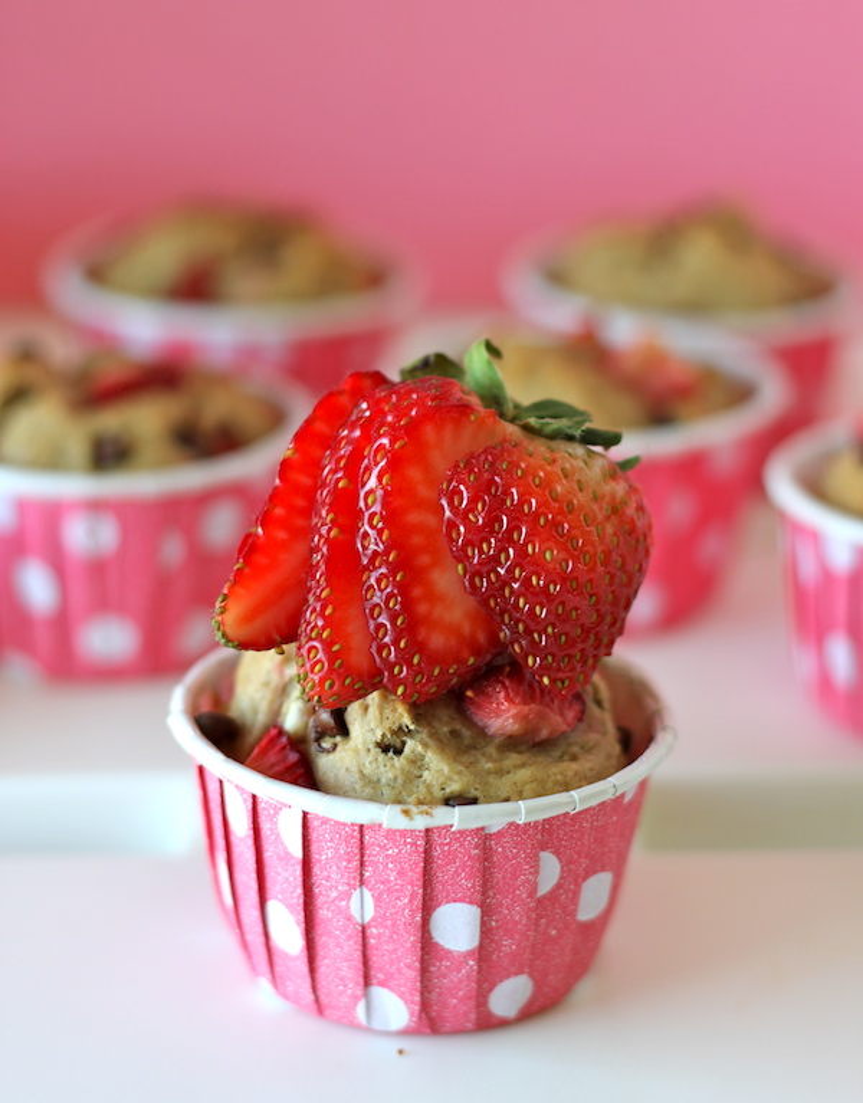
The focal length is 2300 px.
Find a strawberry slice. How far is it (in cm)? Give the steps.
Pixel: (417, 544)
Opposite edges: (420, 380), (420, 699)
Apparent size = 699 - 380 = 319 px
Real size ≈ 3.6 cm
Depth = focal length × real size / apparent size = 2300 × 3.6 / 319 = 26.0 cm
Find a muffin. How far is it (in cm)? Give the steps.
Pixel: (429, 705)
Opposite edges: (400, 1027), (481, 342)
Apparent size = √((481 - 400)² + (1027 - 342)²) = 690 px
Real size ≈ 8.1 cm
Depth = focal length × real size / apparent size = 2300 × 8.1 / 690 = 27.0 cm
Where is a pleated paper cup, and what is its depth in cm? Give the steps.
Pixel: (419, 882)
Opposite edges: (216, 873), (617, 890)
Apparent size = √((617 - 216)² + (890 - 873)²) = 401 px
Real size ≈ 4.8 cm
Depth = focal length × real size / apparent size = 2300 × 4.8 / 401 = 27.5 cm
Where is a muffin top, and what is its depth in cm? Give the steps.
Pixel: (417, 741)
Opposite edges: (230, 712), (622, 767)
Apparent size = √((622 - 230)² + (767 - 712)²) = 396 px
Real size ≈ 4.7 cm
Depth = focal length × real size / apparent size = 2300 × 4.7 / 396 = 27.3 cm
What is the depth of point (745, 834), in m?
0.344
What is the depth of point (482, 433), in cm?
26.3
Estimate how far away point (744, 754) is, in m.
0.360
